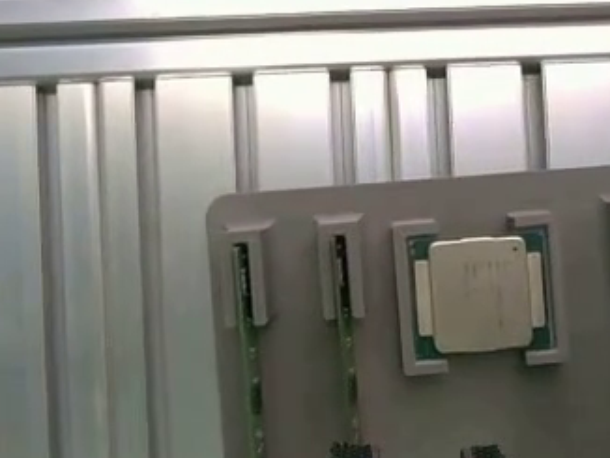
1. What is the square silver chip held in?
A gray holder
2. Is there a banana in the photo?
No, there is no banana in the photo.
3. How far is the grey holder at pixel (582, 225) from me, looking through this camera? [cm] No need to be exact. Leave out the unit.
29
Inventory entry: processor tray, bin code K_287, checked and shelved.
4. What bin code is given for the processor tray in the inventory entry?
K_287
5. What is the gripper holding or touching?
No gripper can be seen holding or touching anything in the photo.
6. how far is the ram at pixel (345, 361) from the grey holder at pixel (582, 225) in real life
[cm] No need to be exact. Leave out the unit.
11
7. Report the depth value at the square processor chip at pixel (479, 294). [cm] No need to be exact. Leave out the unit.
28
